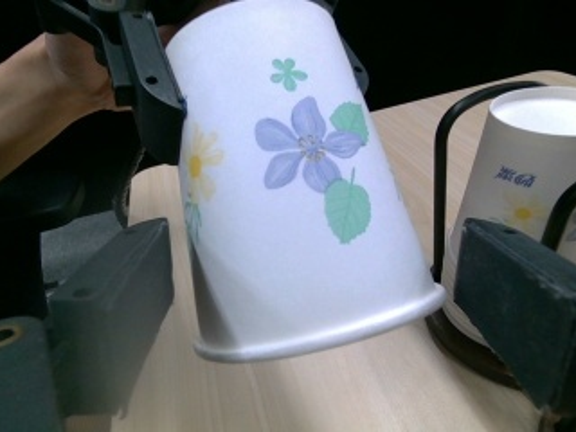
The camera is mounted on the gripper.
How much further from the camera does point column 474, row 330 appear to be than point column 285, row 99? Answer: Around 115 millimeters, I think.
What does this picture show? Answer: A white paper cup with a floral print is held upside down by a dark gripper above a light wooden table, with more cups in a black holder at the right.
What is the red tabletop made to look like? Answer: The tabletop isn't red; it is a pale beige with a wood-grain look.
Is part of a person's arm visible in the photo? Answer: Yes, part of a bare arm can be seen at the upper left.
